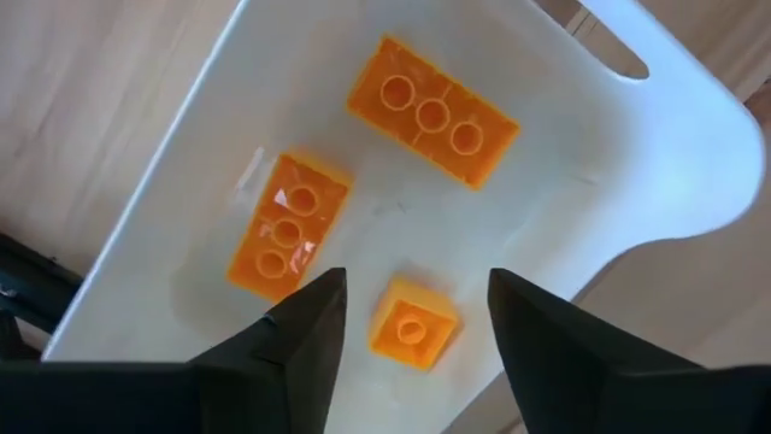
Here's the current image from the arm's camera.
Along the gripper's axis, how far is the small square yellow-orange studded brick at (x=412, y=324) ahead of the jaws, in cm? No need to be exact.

7 cm

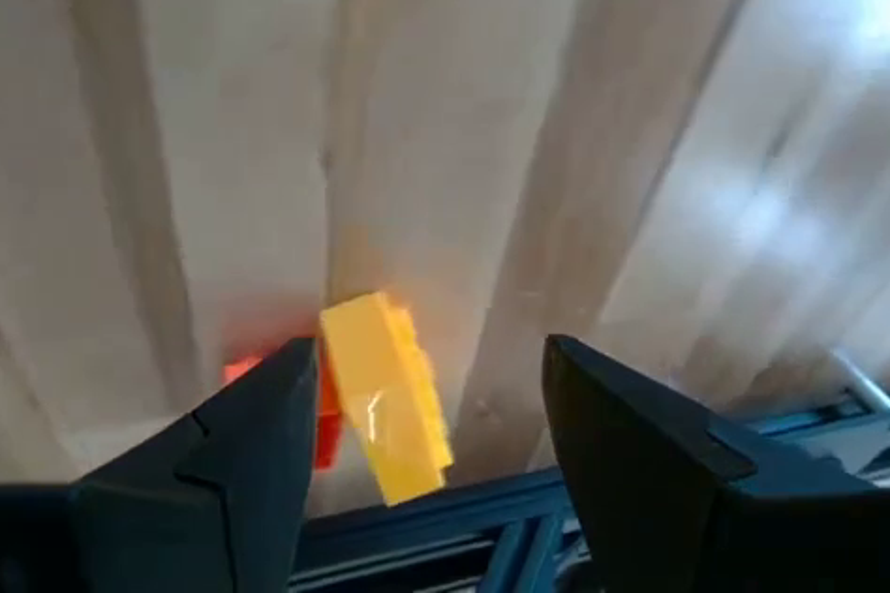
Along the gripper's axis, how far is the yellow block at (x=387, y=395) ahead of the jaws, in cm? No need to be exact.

4 cm

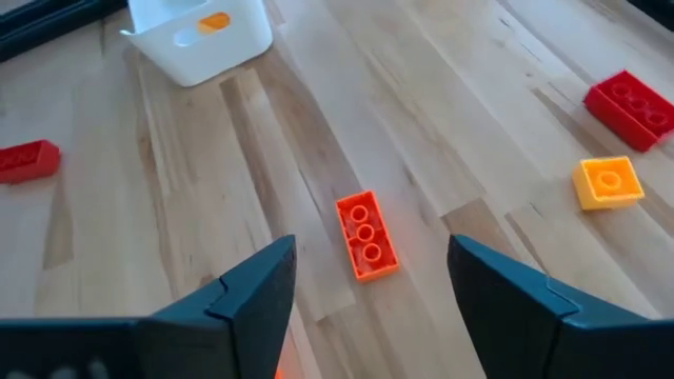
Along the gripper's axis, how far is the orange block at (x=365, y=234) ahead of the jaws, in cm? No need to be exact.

14 cm

